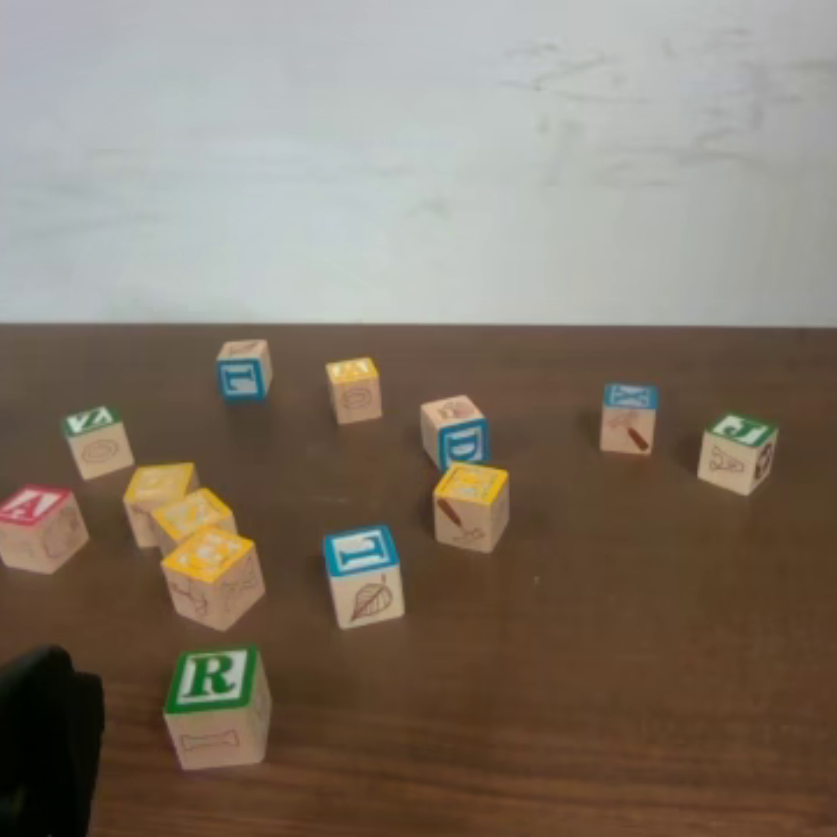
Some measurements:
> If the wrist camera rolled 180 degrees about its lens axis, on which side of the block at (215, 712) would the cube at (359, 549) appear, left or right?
Left.
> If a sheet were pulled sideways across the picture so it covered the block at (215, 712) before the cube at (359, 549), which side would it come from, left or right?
Left.
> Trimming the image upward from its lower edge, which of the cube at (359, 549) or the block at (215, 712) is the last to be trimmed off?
The cube.
